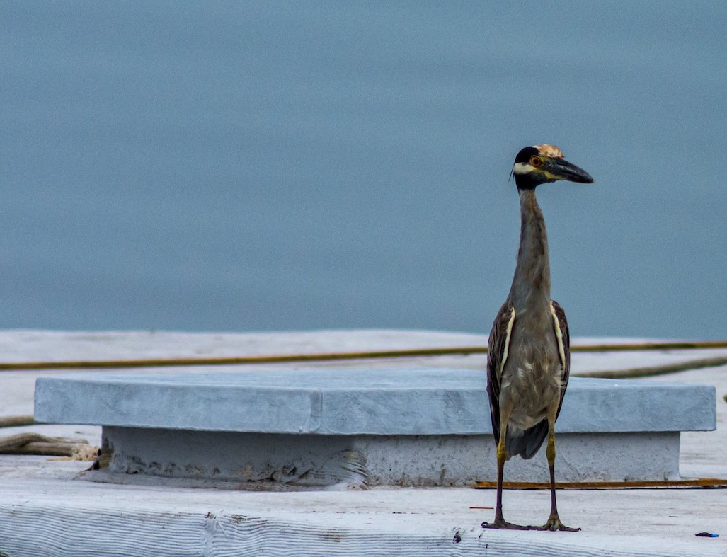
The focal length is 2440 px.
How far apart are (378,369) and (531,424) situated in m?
5.57

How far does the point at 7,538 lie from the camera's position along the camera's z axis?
343 inches

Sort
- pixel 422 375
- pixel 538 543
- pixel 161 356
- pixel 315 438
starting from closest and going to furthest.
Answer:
pixel 538 543 < pixel 315 438 < pixel 422 375 < pixel 161 356

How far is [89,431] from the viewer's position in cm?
1583

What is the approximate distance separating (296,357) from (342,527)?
17.2 m

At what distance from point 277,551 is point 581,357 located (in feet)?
62.4

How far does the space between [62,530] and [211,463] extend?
97.3 inches

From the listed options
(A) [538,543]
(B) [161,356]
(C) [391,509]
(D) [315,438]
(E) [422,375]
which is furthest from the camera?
(B) [161,356]

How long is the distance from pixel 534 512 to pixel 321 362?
16074 millimetres

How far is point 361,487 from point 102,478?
5.57ft

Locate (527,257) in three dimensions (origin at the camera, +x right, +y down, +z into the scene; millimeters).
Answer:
(533, -67, 7946)

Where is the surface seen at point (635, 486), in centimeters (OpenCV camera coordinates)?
(121, 93, 1086)

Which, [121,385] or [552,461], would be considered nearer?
[552,461]

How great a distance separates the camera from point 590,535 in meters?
7.34

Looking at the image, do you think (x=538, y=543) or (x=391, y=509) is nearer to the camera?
(x=538, y=543)

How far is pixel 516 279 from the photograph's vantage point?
8.03 meters

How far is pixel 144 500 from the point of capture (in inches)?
359

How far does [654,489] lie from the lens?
421 inches

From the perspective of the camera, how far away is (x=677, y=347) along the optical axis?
94.2ft

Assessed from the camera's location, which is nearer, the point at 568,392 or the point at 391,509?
the point at 391,509

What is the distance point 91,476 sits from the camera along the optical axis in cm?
1156

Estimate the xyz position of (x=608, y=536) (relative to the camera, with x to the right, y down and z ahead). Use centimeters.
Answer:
(73, 77, 729)

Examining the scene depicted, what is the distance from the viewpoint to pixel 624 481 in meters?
11.1
